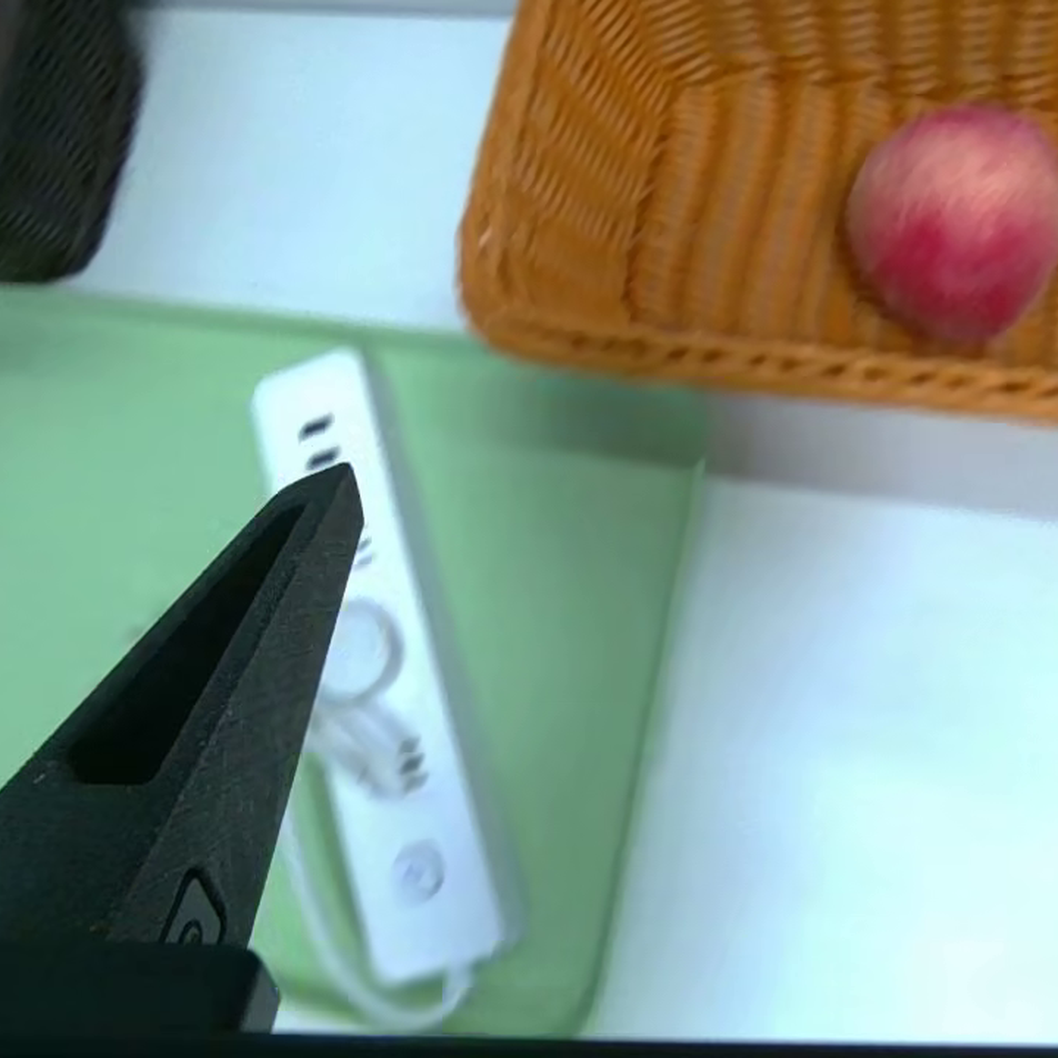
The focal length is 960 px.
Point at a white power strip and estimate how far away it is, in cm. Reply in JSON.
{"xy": [412, 825], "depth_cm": 33.1}
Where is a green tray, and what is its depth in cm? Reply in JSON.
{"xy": [72, 475], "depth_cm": 42.9}
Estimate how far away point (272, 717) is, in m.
0.090
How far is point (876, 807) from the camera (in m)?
0.337
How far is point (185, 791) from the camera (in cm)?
7.1
